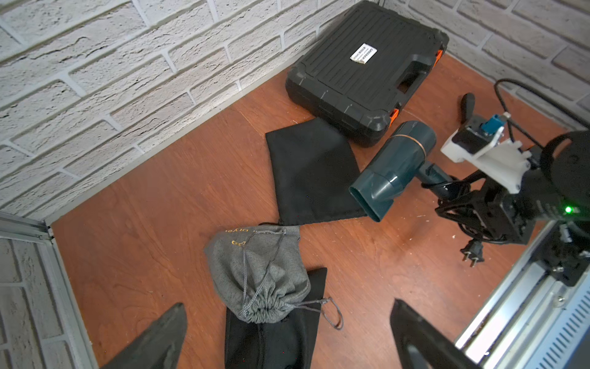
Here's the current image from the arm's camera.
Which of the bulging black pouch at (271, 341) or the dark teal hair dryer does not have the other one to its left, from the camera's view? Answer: the bulging black pouch
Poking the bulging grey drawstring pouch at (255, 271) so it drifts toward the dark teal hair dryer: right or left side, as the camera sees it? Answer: left
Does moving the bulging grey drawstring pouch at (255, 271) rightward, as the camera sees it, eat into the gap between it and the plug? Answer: yes
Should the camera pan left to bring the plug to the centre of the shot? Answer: no
